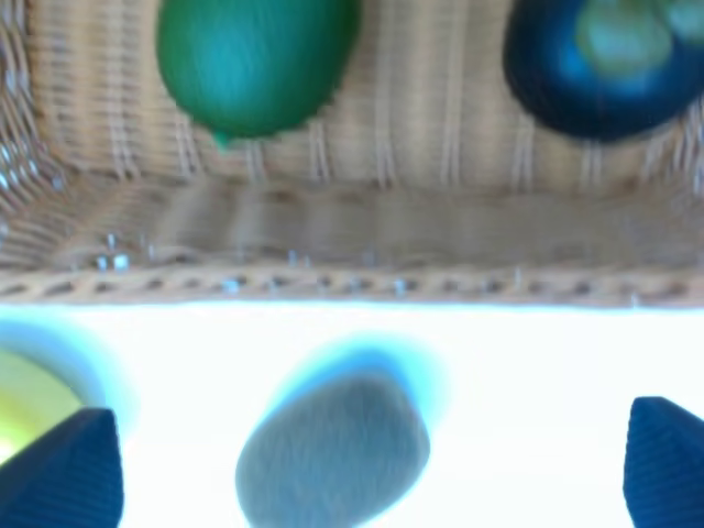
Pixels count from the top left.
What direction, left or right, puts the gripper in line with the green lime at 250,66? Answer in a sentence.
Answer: To grasp the green lime at 250,66, the jaws have to slide left.
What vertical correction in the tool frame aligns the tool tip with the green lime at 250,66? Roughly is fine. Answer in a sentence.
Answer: The tool-frame vertical offset from the gripper line to the green lime at 250,66 comes out to 2 inches up.
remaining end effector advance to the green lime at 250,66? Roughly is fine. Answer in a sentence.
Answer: Along the gripper's pointing direction, the green lime at 250,66 lies ahead of the fingertips by 4 inches.
